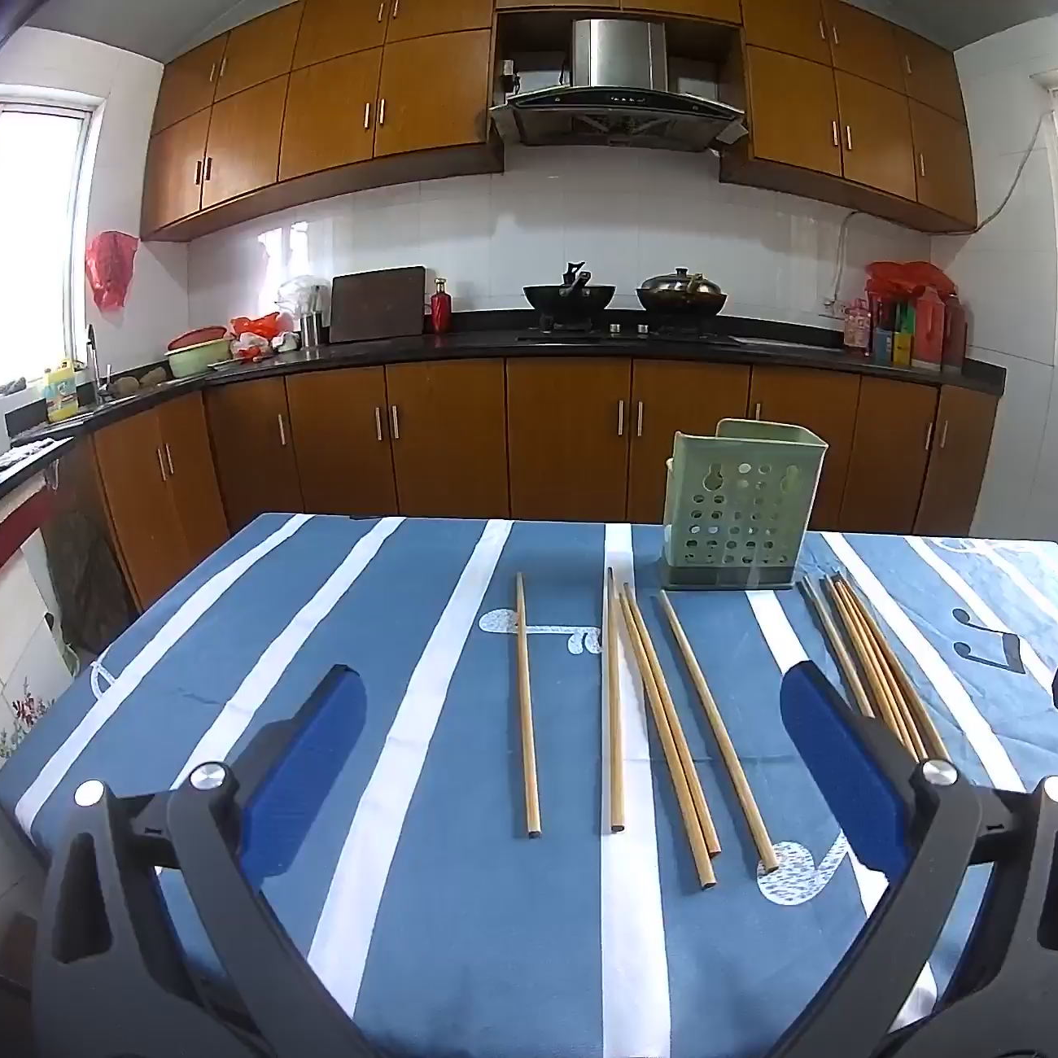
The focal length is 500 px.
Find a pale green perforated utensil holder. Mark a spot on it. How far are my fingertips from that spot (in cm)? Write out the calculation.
Where the fingertips would meet: pixel (575, 662), depth ~ 13.1 cm
Pale green perforated utensil holder: pixel (738, 501), depth ~ 41.7 cm
Forward = object depth - fingertip depth = 41.7 - 13.1 = 28.6 cm
Right of the fingertips ~ 14.0 cm
Down from the fingertips ~ -6.1 cm
Total distance = sqrt(forward**2 + right**2 + down**2) = sqrt(28.6**2 + 14.0**2 + (-6.1)**2) = 32.4 cm
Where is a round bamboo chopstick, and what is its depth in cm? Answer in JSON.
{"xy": [657, 670], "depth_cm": 34.6}
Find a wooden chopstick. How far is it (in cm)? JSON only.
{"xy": [770, 861], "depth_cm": 20.0}
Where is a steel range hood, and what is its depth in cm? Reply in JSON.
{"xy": [620, 101], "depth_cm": 119.7}
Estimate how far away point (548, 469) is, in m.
1.60
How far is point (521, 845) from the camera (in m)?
0.22
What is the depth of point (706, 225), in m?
1.76
